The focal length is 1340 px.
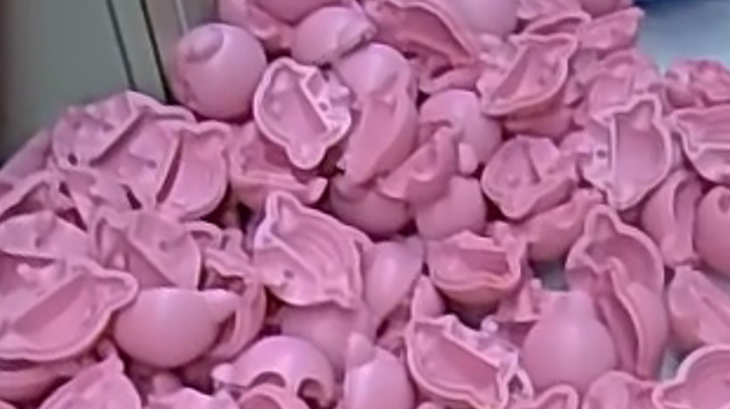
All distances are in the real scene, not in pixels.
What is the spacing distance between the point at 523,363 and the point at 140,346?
10.4cm

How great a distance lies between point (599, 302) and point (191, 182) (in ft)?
0.410

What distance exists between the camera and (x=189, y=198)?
1.307 feet

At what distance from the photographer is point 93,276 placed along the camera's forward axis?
351 millimetres

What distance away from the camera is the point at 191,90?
408mm

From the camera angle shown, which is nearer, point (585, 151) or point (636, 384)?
point (636, 384)

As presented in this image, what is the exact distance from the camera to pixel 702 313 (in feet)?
1.261

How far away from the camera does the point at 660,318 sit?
379mm

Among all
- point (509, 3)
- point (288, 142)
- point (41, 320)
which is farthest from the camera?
point (509, 3)

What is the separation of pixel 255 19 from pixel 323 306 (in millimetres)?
112

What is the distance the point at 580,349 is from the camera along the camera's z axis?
0.373 metres

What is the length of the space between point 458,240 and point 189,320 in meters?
0.090

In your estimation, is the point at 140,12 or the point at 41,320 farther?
the point at 140,12

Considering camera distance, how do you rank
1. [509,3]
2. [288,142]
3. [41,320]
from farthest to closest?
1. [509,3]
2. [288,142]
3. [41,320]

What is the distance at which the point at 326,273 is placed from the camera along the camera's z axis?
1.230 ft

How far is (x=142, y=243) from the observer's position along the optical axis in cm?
36.0

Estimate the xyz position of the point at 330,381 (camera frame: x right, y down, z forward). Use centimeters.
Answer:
(-0.9, 4.7, 35.9)

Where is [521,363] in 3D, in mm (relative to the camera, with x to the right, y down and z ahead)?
(44, 44, 374)

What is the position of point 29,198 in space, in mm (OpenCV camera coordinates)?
(-91, -2, 375)

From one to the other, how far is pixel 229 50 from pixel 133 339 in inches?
3.79

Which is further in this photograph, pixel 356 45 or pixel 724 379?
pixel 356 45

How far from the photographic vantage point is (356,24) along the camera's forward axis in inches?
16.40

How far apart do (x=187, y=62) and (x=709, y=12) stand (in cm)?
22.2
